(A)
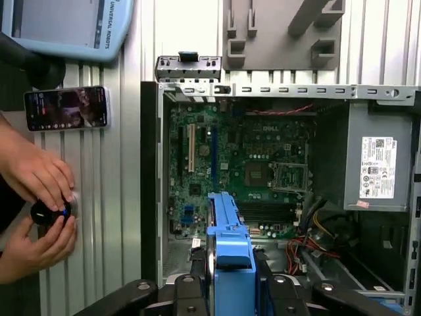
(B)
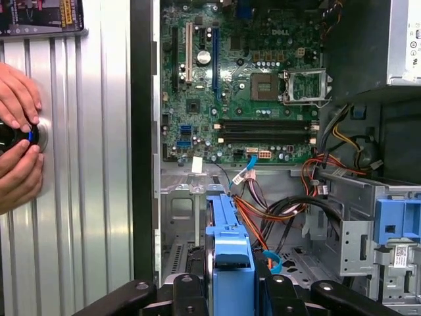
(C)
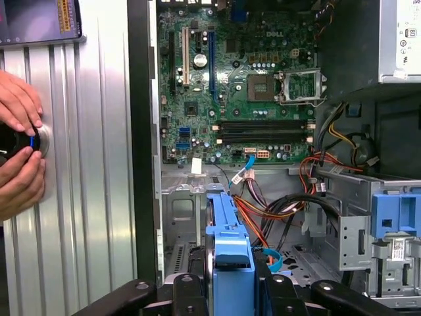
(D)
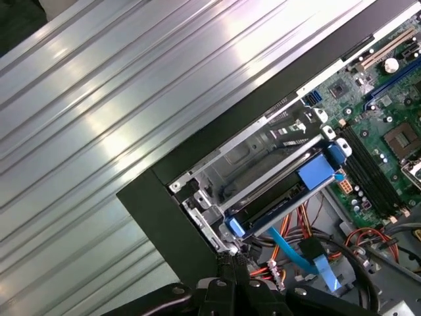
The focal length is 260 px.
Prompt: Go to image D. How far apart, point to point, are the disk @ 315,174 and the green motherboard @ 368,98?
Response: 21.4 cm

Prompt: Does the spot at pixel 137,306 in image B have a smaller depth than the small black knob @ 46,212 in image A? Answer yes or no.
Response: yes

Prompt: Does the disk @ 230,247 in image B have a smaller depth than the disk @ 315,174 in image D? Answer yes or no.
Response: yes

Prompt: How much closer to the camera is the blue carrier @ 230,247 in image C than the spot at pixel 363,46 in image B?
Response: 18.2 cm

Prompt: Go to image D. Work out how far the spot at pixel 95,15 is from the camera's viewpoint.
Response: 37.6 cm

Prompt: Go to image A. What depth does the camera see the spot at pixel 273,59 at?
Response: 46.7 cm

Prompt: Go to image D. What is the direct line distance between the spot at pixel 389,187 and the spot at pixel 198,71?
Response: 31.5 cm

